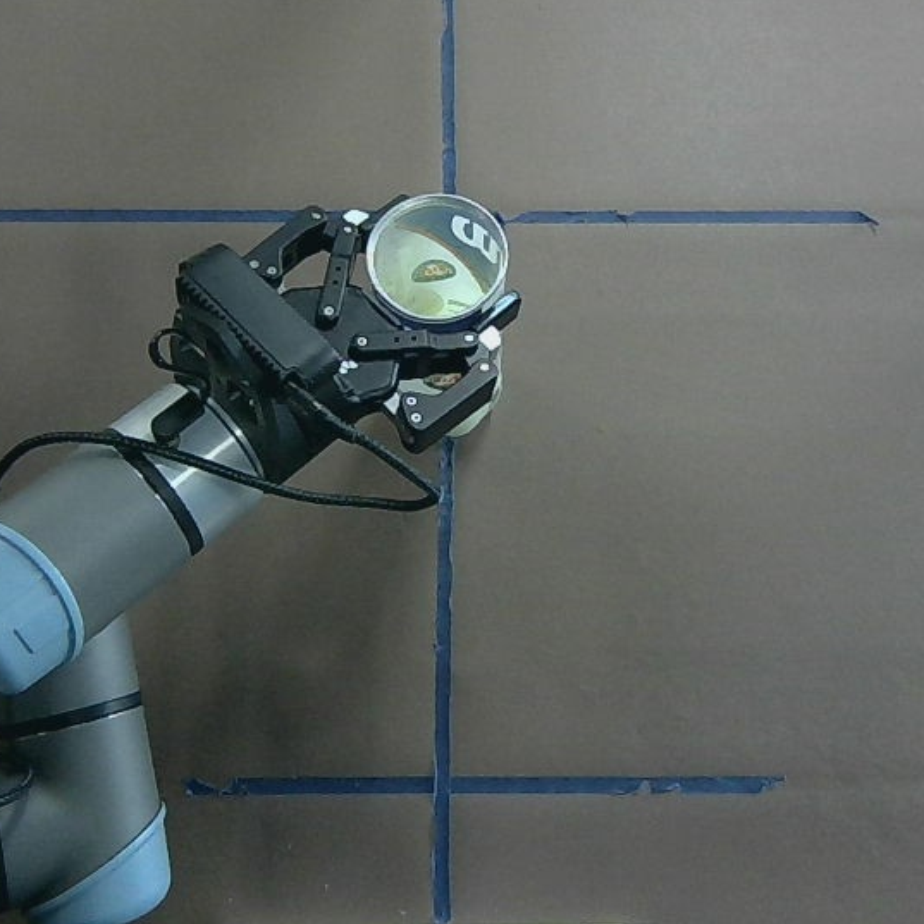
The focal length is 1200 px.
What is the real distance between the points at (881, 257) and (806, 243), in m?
0.056
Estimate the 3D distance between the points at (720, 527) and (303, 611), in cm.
28.6
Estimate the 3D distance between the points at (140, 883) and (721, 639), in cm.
38.6
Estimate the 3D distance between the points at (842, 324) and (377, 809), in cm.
46.2
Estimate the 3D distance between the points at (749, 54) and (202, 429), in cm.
58.0
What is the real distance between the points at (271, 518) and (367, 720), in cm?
14.8
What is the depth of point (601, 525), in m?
0.818
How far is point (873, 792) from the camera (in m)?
0.756
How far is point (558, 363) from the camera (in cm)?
85.5
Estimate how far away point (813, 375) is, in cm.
85.6
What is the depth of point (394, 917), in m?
0.728
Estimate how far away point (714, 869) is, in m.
0.739
